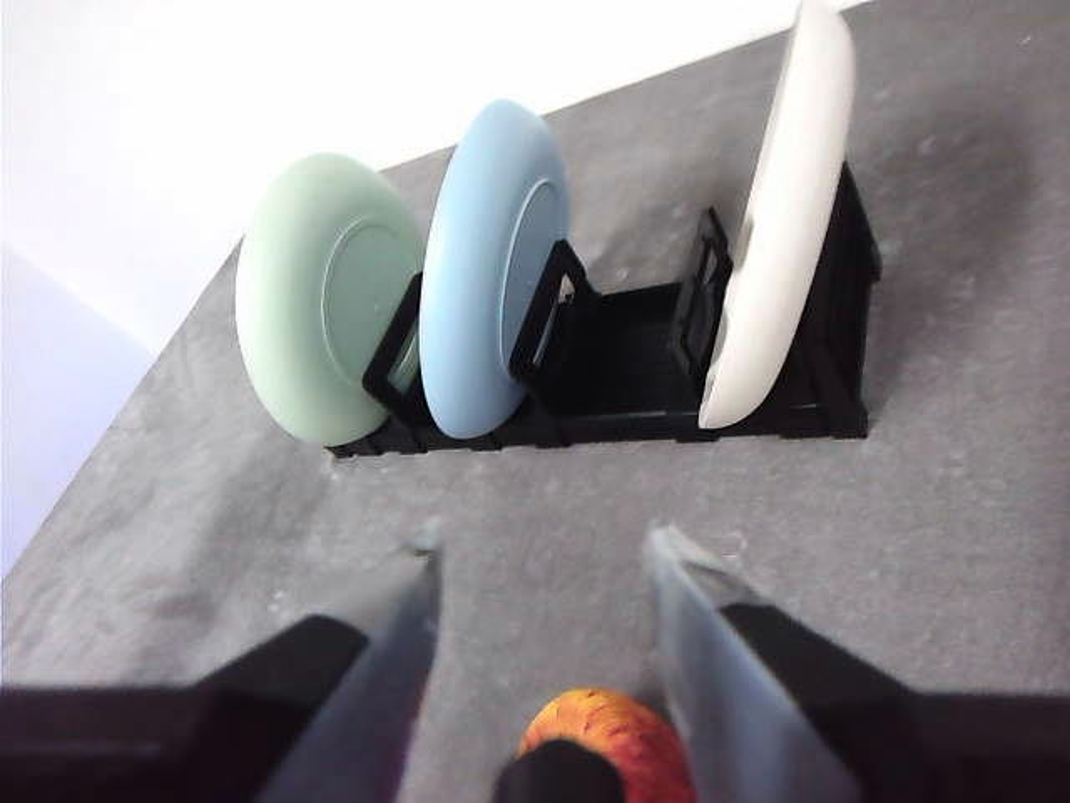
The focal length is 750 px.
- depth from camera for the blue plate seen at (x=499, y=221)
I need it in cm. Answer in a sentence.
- From the viewpoint of this photo, the blue plate seen at (x=499, y=221) is 36.8 cm away.
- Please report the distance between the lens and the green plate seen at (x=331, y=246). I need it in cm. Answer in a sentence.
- Relative to the camera, the green plate seen at (x=331, y=246) sits at a depth of 47.3 cm.
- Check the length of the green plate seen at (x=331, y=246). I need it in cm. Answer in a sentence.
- The length of the green plate seen at (x=331, y=246) is about 18.2 cm.
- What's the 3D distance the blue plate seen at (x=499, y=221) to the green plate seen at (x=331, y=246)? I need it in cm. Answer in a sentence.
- The actual distance between the blue plate seen at (x=499, y=221) and the green plate seen at (x=331, y=246) is close to 15.3 cm.
